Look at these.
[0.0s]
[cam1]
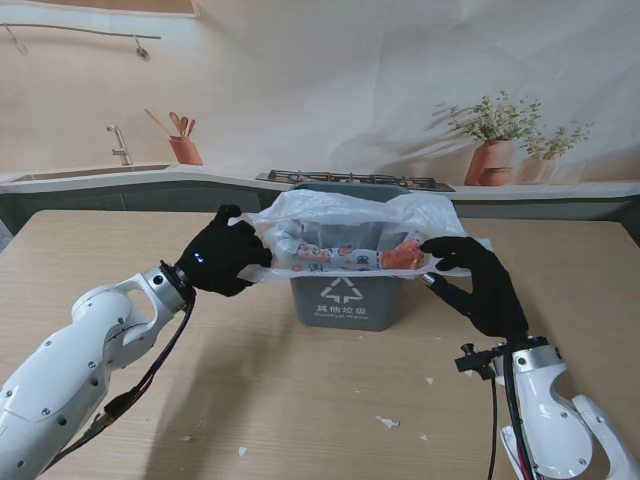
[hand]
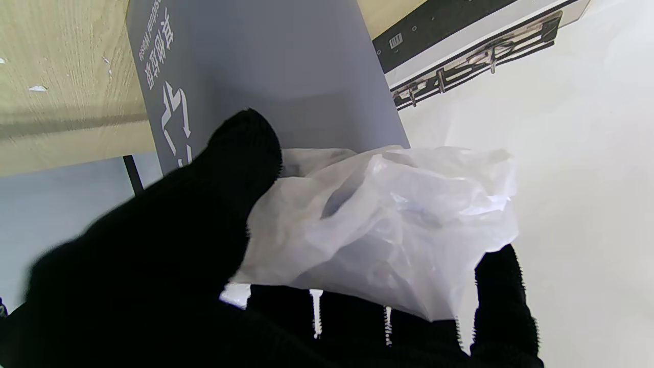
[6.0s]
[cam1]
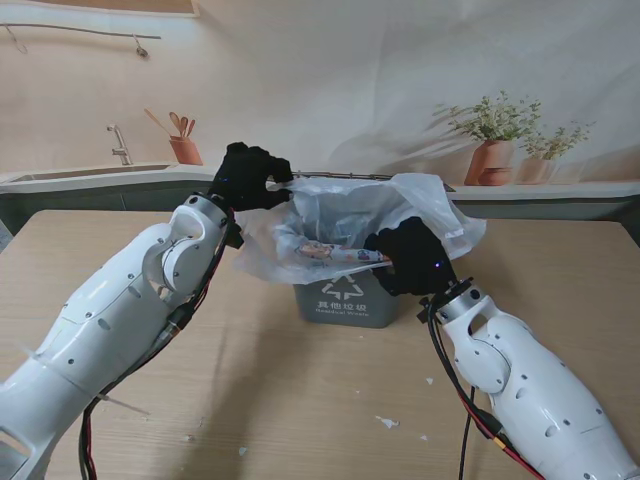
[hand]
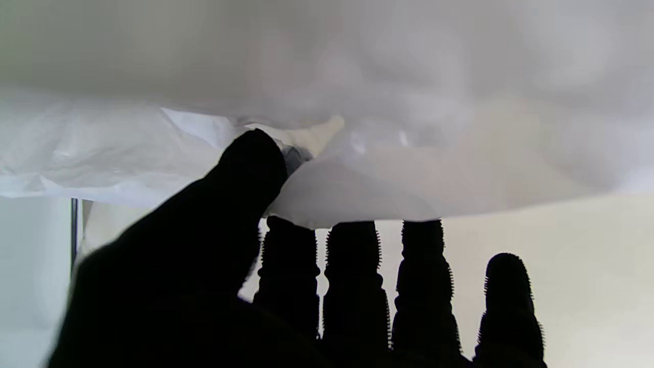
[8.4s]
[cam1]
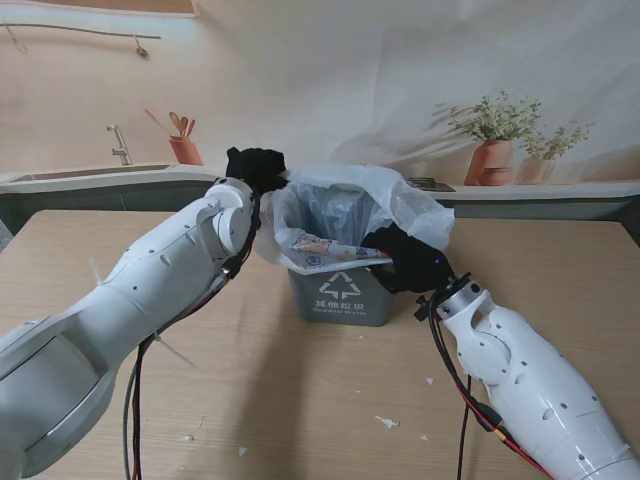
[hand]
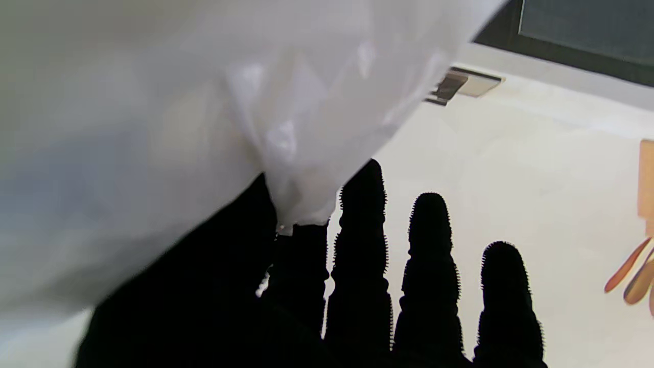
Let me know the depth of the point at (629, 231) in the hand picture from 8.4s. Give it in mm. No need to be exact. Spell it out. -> Two hundred seventy-six millimetres
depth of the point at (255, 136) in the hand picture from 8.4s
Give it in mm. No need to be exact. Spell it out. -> Eighty-seven millimetres
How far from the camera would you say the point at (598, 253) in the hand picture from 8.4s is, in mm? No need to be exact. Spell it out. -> Two hundred seventy-five millimetres
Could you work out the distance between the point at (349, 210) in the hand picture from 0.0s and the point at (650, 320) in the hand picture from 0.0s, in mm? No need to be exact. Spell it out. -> Four hundred thirty-two millimetres
